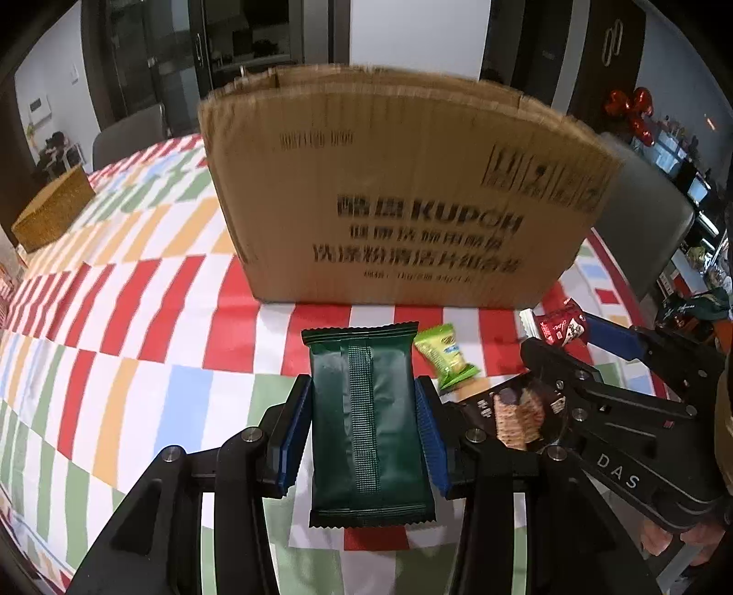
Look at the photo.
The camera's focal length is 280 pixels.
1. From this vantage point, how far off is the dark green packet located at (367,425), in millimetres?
107 mm, roughly.
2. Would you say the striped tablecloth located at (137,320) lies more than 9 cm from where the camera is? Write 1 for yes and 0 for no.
1
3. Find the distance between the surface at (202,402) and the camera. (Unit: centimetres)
16.5 cm.
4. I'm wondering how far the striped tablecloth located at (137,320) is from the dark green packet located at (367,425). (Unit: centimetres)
23.2 cm
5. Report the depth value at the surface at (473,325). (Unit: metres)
0.207 m from the camera.
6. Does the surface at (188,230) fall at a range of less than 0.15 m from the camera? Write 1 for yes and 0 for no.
0
